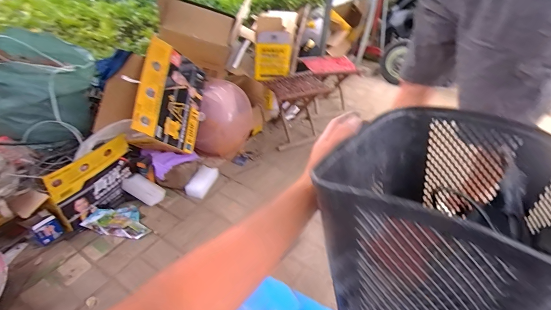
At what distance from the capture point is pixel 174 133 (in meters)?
1.176

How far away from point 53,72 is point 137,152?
429 millimetres

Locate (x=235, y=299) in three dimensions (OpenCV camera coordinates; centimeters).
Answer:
(-4.6, 16.8, 34.7)

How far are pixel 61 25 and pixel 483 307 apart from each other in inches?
84.35

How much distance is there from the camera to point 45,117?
1.040m

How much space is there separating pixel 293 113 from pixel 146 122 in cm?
81.8

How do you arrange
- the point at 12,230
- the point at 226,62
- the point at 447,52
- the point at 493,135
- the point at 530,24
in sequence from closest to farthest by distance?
the point at 493,135 → the point at 530,24 → the point at 447,52 → the point at 12,230 → the point at 226,62

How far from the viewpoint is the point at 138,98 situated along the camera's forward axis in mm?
1035

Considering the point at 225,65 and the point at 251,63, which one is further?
the point at 251,63

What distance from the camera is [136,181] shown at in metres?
1.241

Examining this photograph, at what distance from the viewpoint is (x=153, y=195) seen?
1221 mm

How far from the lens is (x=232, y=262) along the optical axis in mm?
348

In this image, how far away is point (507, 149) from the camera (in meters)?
0.413

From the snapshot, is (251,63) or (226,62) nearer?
(226,62)

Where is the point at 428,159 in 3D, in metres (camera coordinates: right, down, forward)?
(0.245, 0.008, 0.478)

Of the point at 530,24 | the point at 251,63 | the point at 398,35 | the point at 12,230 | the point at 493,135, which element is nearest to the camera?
the point at 493,135

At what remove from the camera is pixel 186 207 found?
3.997 feet

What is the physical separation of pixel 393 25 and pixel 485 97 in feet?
5.958

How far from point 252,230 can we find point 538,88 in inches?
30.81

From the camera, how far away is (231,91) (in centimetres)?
141.4

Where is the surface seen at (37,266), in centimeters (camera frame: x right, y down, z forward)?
(-80.7, 37.8, 101.1)

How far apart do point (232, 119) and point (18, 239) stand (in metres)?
0.922
